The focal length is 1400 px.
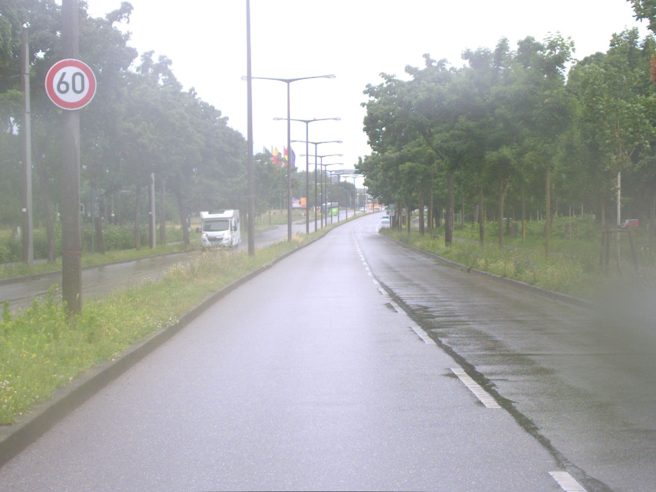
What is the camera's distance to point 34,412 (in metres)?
9.72

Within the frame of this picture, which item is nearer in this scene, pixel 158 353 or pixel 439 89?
pixel 158 353

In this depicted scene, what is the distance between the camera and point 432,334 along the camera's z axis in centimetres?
1891

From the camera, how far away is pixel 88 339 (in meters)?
14.5

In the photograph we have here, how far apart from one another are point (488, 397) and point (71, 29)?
45545 millimetres

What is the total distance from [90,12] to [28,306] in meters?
41.0

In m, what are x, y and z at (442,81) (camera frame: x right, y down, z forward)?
(5.36, -7.68, 66.11)

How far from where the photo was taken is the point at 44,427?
9.41 meters

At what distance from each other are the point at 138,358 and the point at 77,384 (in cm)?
289

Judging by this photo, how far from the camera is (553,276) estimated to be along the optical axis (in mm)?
32975

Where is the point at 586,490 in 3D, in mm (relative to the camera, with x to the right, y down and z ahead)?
(1468, 1376, 7992)

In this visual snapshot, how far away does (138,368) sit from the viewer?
13.8 metres

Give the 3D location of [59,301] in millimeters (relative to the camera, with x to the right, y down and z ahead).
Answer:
(-3096, 635, 16168)

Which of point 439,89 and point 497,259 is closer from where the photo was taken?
point 497,259

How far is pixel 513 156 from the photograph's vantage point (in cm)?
4952

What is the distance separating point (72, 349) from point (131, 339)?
1.80 meters

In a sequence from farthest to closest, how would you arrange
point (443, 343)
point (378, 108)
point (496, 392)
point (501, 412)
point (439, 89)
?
1. point (378, 108)
2. point (439, 89)
3. point (443, 343)
4. point (496, 392)
5. point (501, 412)

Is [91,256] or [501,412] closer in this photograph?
[501,412]

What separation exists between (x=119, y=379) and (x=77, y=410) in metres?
1.89

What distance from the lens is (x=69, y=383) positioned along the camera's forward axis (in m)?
11.1

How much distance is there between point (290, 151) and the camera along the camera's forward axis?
54.7 ft

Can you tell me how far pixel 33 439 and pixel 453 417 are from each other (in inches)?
133

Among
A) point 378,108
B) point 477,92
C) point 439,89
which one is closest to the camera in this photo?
point 477,92
